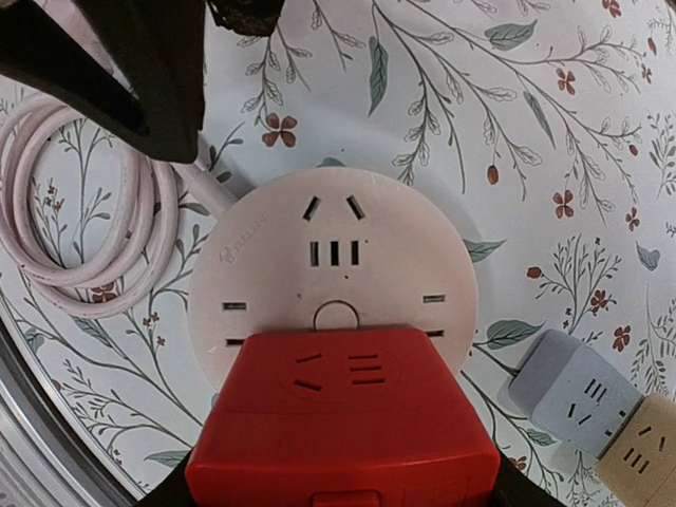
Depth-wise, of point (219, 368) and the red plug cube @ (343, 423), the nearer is the red plug cube @ (343, 423).
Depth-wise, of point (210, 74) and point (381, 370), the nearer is point (381, 370).
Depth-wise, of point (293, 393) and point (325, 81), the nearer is point (293, 393).
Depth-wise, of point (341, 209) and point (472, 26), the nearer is point (341, 209).
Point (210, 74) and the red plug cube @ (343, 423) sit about 5.3 inches from each other.
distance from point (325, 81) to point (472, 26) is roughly 2.9 inches
